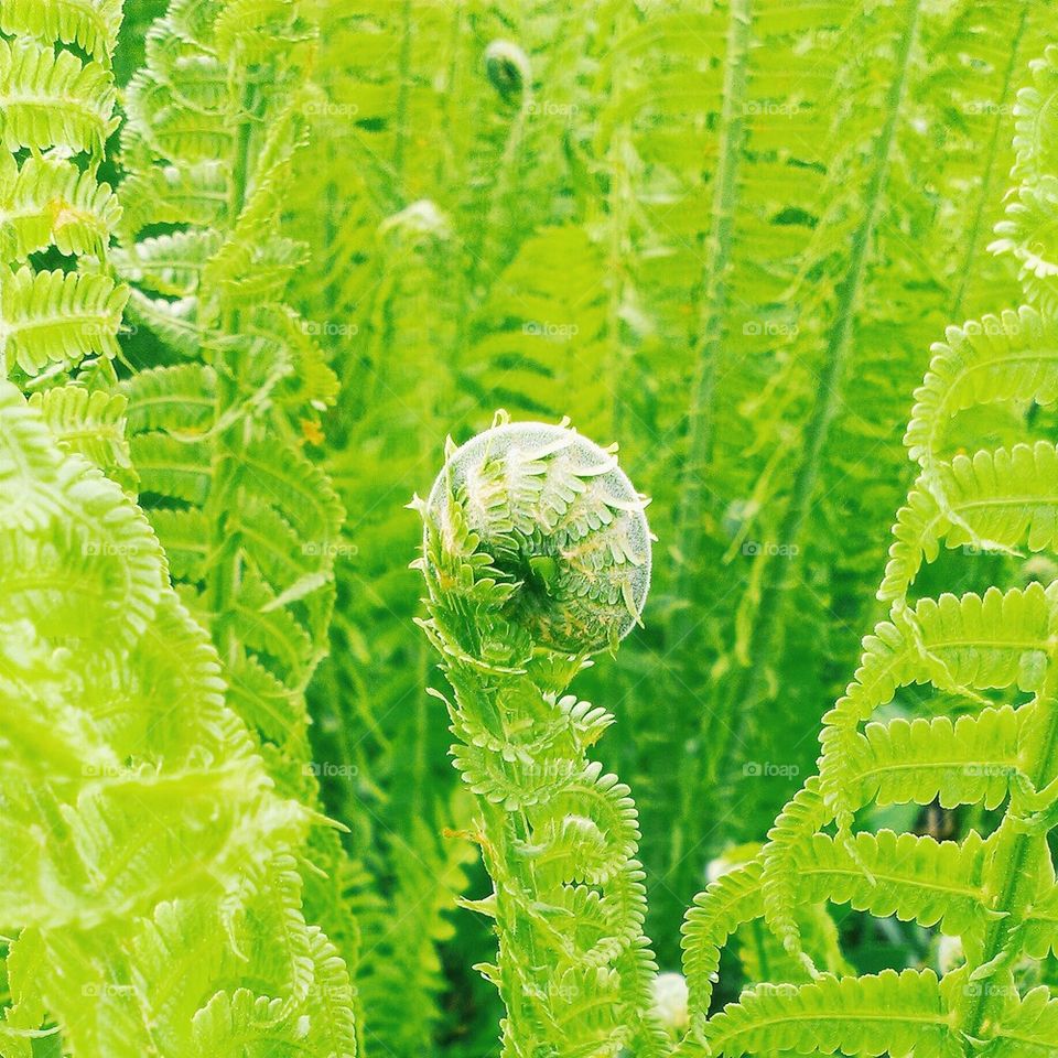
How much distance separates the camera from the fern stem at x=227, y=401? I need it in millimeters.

414mm

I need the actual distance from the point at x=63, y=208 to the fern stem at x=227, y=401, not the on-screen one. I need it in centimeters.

10.8cm

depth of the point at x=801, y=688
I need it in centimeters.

56.9cm

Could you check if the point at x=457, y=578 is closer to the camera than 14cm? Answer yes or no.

No

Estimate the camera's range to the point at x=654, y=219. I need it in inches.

22.3in

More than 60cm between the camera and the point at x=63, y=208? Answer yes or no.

No

